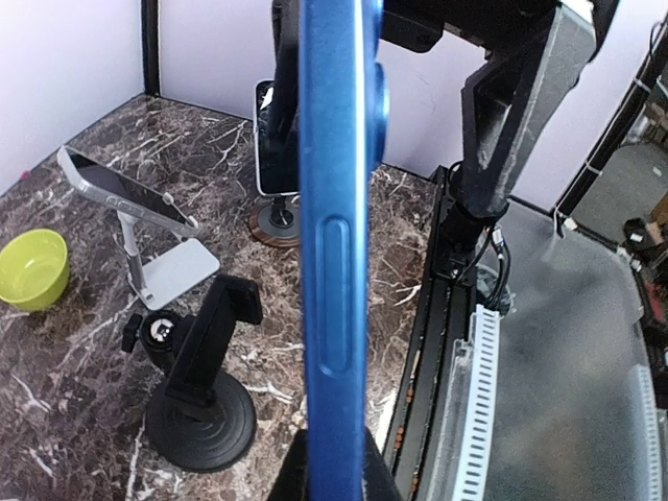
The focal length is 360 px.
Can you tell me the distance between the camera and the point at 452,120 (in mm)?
643

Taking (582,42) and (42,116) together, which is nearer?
(582,42)

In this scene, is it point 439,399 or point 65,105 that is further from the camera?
point 65,105

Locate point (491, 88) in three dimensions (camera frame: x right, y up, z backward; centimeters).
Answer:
(6.9, 6.8, -12.8)

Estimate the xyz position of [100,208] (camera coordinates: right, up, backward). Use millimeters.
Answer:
(-346, 67, -474)

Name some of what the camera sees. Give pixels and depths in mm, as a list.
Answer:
- lime-green bowl [31,269]: 363 mm

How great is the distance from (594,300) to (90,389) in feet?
2.616

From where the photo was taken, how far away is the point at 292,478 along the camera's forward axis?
65 mm

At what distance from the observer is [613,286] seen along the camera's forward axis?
1.900ft

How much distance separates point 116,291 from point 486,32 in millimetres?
449

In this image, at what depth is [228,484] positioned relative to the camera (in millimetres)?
283

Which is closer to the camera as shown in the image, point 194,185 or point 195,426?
point 195,426

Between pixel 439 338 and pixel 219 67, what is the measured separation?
71.3cm

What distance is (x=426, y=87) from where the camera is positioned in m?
0.615

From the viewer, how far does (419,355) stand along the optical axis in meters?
0.423

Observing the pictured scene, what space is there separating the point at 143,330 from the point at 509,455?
1.337 feet

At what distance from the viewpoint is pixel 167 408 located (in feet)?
0.996

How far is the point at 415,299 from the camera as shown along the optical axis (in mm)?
474
